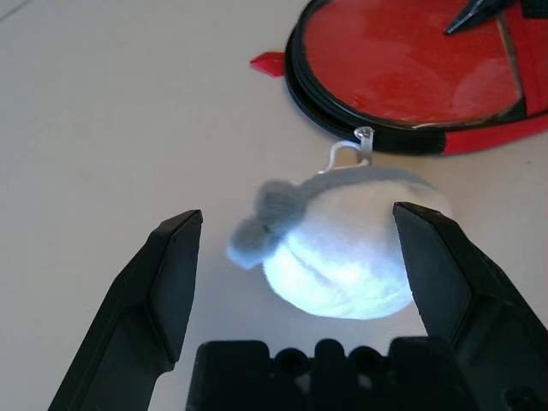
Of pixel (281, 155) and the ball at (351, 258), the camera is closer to the ball at (351, 258).
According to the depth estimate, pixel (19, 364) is 178 millimeters from the camera.
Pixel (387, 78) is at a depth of 245 millimeters.
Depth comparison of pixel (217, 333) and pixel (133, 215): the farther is pixel (133, 215).
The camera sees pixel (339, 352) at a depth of 64 millimeters.
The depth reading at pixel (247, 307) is 187 millimeters.
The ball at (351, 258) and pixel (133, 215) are 152 millimeters apart.
